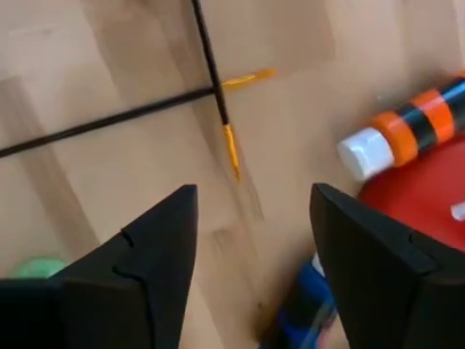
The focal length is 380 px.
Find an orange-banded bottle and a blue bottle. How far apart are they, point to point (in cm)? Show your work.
Orange-banded bottle: at (420, 119), depth ~ 22.0 cm
Blue bottle: at (304, 297), depth ~ 23.7 cm
Difference across the image ~ 13.0 cm
Depth difference = 23.7 - 22.0 = 1.7 cm
Distance = sqrt(difference across the image**2 + depth difference**2) = sqrt(13.0**2 + 1.7**2) = 13.1 cm
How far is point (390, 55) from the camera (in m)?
0.237
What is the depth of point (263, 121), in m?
0.228
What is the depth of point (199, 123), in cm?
22.0
